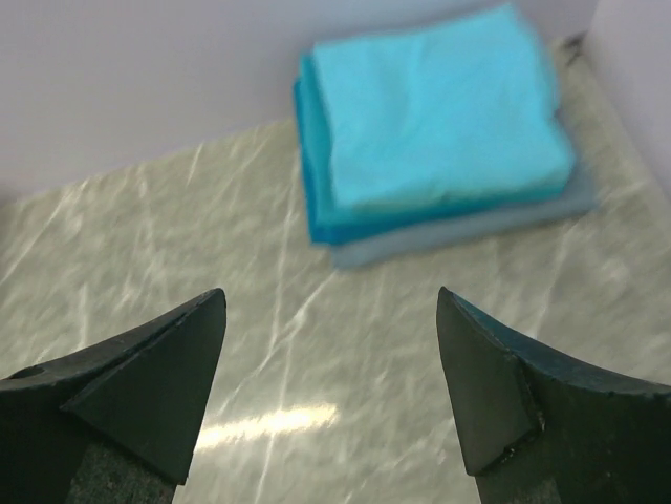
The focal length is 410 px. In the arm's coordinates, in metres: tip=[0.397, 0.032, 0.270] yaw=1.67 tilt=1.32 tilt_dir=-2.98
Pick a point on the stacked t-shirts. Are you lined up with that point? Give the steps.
Stacked t-shirts: at (435, 116)
Where the gripper would land if it went straight down: (409, 387)
Offset right in the picture ≈ 0.049 m
Offset up in the picture ≈ 0.227 m
Picture right, in the arm's axes = (cos(yaw), sin(yaw)) = (cos(1.67), sin(1.67)) = (-0.099, 0.995)
Picture up, in the arm's axes = (-sin(yaw), cos(yaw)) = (-0.995, -0.099)
Move = offset right · picture right + offset up · picture up = 0.049 · (-0.099, 0.995) + 0.227 · (-0.995, -0.099) = (-0.231, 0.026) m
Target = tip + move = (0.397, 0.032) + (-0.231, 0.026) = (0.166, 0.058) m
Distance to move = √((-0.231)² + 0.026²) = 0.232 m
Lined up (within 0.02 m)? 0.232 ≥ 0.02, so no
